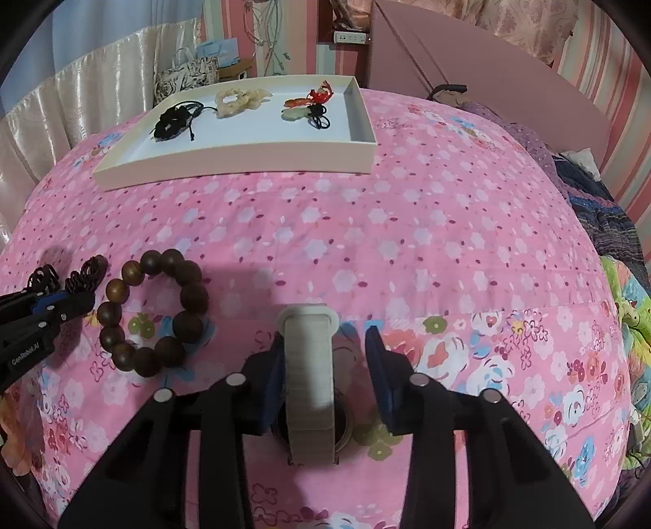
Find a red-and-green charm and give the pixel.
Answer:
(311, 103)

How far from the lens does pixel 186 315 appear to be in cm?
13.1

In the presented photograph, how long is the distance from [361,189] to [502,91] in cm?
134.0

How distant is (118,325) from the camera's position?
0.13 metres

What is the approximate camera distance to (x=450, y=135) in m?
0.27

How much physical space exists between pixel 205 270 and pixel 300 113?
23.8 centimetres

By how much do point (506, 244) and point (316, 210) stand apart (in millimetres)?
171

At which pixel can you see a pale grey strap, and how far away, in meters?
(309, 366), 0.099 meters

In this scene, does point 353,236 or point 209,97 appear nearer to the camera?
point 353,236

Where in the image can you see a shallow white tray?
(243, 156)

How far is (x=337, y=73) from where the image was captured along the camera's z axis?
0.96 m

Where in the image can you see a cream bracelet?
[238,99]

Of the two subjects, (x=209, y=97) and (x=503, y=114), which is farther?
(x=503, y=114)

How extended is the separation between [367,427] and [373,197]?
6.80 inches

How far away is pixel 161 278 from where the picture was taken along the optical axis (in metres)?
0.16

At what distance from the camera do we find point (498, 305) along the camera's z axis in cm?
15.2

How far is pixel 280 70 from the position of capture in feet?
3.00

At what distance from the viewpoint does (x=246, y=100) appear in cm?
28.1

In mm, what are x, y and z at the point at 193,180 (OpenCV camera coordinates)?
(-133, -87, 217)

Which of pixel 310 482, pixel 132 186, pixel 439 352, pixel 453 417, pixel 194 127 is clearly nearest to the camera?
pixel 453 417

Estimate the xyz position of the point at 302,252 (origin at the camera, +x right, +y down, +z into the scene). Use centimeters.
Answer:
(-1.6, -1.0, 17.4)
